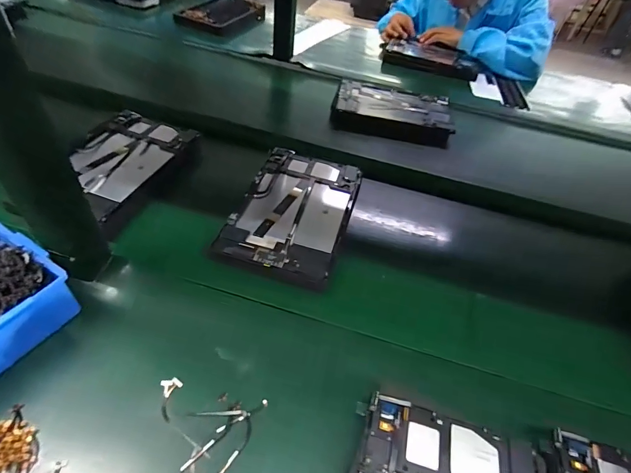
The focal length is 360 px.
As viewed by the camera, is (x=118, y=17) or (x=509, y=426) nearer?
(x=509, y=426)

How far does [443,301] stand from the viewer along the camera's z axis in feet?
1.507

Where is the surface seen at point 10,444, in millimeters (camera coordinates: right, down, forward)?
(-251, 172, 297)

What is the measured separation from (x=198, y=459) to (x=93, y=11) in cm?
125.9

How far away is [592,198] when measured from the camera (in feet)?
2.003

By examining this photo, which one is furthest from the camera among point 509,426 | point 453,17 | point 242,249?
point 453,17

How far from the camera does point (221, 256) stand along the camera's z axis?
43.6 cm

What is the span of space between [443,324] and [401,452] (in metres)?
0.172

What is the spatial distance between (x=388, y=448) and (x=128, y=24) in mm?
1338

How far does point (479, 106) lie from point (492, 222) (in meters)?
0.290

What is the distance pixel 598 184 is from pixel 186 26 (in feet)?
3.278

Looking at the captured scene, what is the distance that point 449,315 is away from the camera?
447mm

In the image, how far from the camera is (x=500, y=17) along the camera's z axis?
954 mm

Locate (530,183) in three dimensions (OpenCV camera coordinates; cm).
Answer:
(41.9, -10.4, 70.4)

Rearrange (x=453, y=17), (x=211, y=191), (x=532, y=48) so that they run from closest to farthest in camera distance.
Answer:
(x=211, y=191), (x=532, y=48), (x=453, y=17)

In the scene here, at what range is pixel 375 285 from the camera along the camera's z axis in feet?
1.531

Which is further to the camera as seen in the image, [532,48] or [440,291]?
[532,48]

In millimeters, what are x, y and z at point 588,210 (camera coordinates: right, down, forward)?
(459, -43, 605)

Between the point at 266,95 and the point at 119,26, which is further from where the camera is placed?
the point at 119,26

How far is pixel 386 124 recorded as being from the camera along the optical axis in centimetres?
71.8

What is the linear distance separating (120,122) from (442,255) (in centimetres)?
55.9

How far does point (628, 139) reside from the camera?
729mm

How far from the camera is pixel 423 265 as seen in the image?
0.504m
